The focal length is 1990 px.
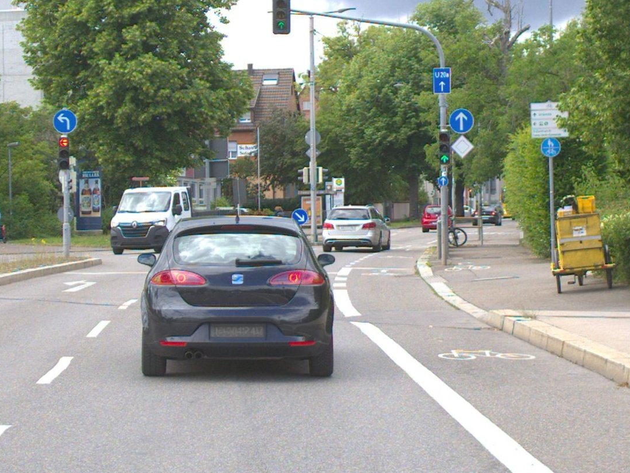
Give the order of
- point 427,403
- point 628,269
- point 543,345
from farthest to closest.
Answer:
point 628,269 > point 543,345 > point 427,403

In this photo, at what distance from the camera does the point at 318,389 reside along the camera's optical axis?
56.5ft

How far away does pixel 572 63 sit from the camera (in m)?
60.6

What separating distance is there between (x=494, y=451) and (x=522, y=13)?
52.5 metres

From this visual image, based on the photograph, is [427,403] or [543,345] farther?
[543,345]

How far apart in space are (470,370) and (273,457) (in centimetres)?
694

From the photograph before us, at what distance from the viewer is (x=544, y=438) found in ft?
45.1

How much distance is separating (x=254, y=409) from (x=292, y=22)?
34245 millimetres

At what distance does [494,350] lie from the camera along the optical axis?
71.5ft

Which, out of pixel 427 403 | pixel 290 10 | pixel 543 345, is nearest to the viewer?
pixel 427 403

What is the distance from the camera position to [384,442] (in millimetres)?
13329

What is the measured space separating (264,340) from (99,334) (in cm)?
765

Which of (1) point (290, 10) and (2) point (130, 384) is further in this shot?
(1) point (290, 10)

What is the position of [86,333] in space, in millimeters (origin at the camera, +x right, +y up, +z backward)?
(-2782, -1177, -24197)

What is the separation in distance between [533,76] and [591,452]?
4871cm

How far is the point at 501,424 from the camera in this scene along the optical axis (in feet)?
47.6

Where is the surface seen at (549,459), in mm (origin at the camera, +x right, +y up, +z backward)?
(1475, -1389, -12572)

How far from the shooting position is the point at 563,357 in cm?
2083

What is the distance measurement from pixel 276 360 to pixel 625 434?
12.3 ft

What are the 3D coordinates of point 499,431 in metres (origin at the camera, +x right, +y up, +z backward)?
(1.30, -1.37, -14.11)

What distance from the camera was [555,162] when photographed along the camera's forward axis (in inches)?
1728

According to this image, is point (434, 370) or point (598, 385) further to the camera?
point (434, 370)

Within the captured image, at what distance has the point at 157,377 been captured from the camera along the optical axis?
693 inches
